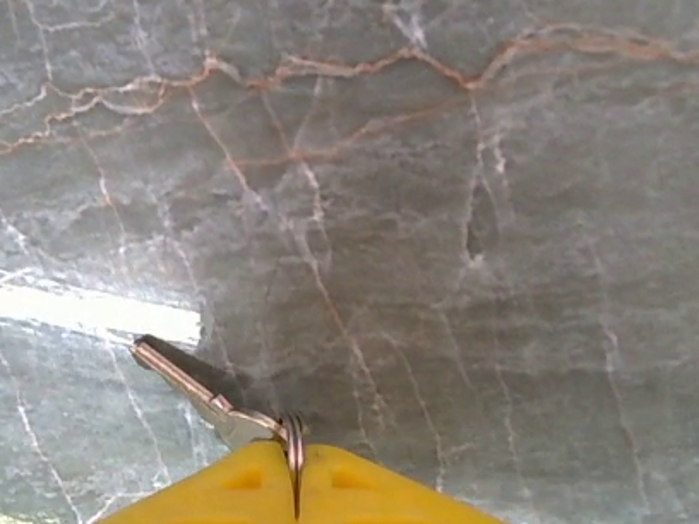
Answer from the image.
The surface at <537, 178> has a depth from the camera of nine centimetres.
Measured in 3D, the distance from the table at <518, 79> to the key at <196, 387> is six centimetres.
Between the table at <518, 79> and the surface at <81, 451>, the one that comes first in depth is the table at <518, 79>.
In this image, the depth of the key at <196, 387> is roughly ten centimetres.
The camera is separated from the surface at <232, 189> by nine centimetres.
